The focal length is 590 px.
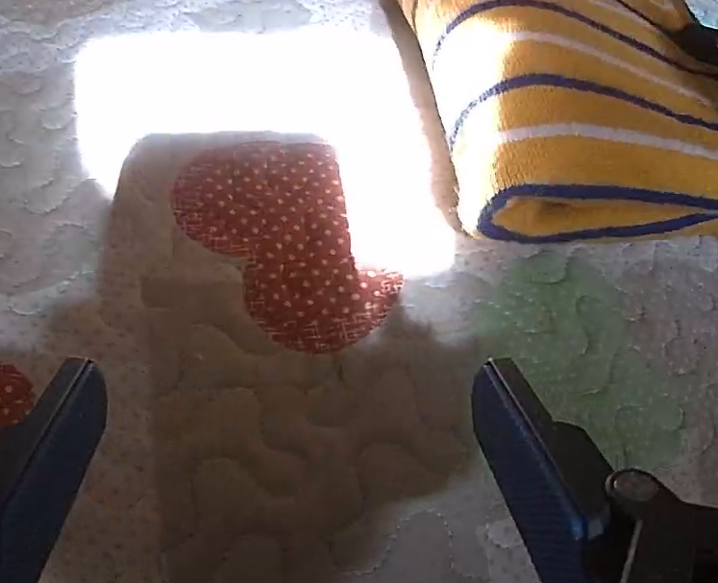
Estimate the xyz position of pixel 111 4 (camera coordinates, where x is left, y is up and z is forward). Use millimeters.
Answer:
(133, 154, 271)

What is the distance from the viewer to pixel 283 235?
210 millimetres

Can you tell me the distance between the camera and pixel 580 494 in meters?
0.08

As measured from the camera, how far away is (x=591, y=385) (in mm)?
199

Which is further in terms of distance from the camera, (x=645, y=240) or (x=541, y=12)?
(x=645, y=240)

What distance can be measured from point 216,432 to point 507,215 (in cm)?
12.3

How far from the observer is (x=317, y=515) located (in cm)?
16.0

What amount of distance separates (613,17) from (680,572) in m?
0.25

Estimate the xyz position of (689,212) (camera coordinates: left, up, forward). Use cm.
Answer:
(-14.0, 2.8, 22.0)

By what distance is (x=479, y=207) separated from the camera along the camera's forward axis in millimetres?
190

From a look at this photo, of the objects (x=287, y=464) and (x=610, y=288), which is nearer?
(x=287, y=464)

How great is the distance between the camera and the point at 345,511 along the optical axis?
16.2 cm

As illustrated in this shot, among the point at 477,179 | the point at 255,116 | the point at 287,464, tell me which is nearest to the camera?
the point at 287,464

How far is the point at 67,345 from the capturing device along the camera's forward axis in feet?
0.56

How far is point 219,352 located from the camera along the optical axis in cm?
18.2

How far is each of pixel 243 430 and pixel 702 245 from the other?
224 mm

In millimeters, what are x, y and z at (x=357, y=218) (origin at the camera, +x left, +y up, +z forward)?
(1, 27, 221)

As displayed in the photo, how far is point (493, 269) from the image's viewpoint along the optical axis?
218 millimetres

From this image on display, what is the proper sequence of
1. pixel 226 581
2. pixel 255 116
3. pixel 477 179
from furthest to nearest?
pixel 255 116 > pixel 477 179 > pixel 226 581

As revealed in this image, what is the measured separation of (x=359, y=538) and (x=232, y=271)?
98 millimetres

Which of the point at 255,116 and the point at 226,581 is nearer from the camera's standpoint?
the point at 226,581

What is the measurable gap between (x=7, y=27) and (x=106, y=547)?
10.39 inches
